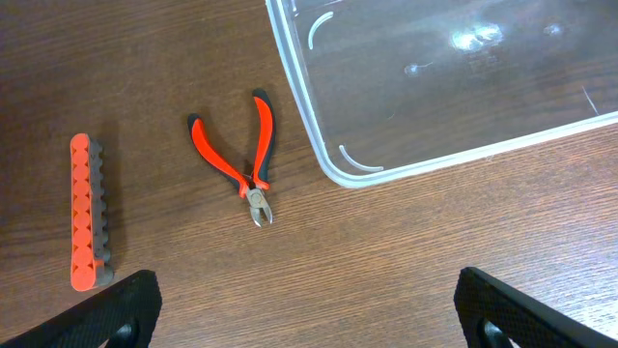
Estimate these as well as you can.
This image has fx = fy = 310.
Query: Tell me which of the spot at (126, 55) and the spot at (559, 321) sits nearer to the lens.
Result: Of the spot at (126, 55) and the spot at (559, 321), the lower depth value goes to the spot at (559, 321).
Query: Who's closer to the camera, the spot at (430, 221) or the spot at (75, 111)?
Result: Of the spot at (430, 221) and the spot at (75, 111), the shallower in depth is the spot at (430, 221).
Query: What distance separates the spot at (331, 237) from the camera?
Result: From the look of it, the spot at (331, 237) is 241 mm from the camera.
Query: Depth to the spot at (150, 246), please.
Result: From the viewpoint of this photo, the spot at (150, 246) is 250 mm away.
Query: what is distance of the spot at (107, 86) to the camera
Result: In this image, the depth of the spot at (107, 86) is roughly 281 mm.
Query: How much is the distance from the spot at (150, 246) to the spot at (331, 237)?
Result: Between the spot at (150, 246) and the spot at (331, 237), the distance is 145 mm.
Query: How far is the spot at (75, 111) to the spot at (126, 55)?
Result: Between the spot at (75, 111) and the spot at (126, 55), the distance is 67 mm.
